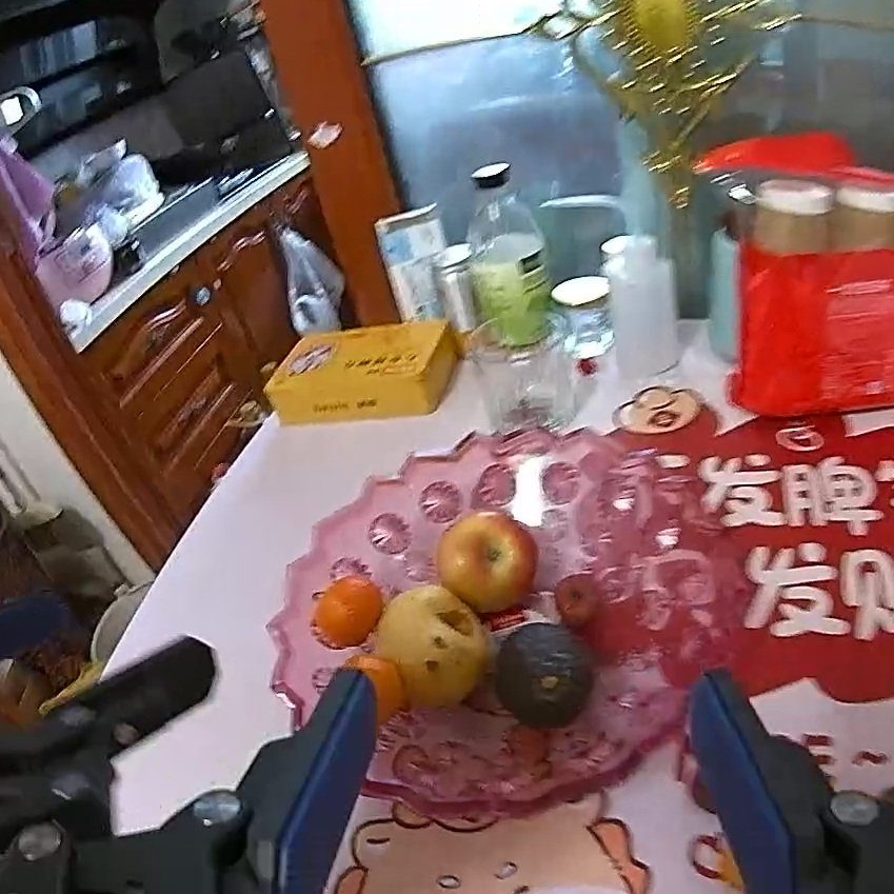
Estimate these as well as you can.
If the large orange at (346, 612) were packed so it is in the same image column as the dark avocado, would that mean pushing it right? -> yes
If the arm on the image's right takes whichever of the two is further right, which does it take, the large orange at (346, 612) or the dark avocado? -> the dark avocado
